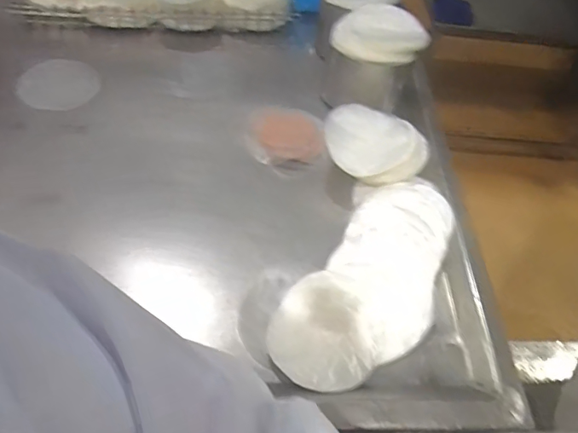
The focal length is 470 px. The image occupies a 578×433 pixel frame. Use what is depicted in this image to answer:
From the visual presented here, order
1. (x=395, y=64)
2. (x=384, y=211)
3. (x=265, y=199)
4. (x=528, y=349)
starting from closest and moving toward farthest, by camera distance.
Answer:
(x=384, y=211), (x=265, y=199), (x=395, y=64), (x=528, y=349)

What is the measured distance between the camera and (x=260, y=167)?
712mm

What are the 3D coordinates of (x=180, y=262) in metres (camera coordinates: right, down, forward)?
(-0.137, 0.059, 0.600)

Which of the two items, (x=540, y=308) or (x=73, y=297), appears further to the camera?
(x=540, y=308)

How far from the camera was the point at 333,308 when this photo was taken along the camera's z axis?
0.56m

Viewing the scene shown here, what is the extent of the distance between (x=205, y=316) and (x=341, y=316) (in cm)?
15.9

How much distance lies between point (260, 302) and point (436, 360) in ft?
0.70

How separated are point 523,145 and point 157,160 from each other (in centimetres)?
174.9

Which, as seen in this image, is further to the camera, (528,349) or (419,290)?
(528,349)

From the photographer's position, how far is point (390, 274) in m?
0.59

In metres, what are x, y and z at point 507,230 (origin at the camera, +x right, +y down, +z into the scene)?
(0.812, 0.052, 1.761)

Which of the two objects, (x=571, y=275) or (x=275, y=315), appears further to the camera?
(x=571, y=275)

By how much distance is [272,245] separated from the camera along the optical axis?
630 mm

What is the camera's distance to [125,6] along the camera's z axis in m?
0.83

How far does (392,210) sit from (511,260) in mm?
1259

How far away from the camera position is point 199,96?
78.1 centimetres

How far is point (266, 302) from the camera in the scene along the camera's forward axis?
56.9 cm

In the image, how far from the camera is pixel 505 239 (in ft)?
5.68

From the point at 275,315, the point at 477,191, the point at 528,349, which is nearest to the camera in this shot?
the point at 275,315

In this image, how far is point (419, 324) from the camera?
56.8cm

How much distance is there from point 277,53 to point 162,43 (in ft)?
0.72

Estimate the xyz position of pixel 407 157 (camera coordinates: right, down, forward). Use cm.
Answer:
(16.7, -8.4, 67.1)

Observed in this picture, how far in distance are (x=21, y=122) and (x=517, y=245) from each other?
1.61 meters
